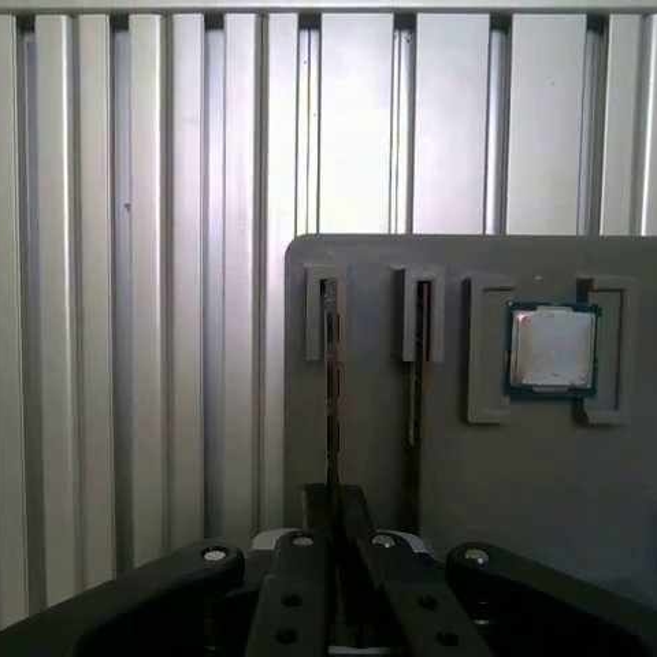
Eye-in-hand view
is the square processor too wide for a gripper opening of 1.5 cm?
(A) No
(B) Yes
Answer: (B)
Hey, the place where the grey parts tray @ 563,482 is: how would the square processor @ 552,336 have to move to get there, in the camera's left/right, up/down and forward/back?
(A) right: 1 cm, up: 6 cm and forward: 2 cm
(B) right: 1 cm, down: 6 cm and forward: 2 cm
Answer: (B)
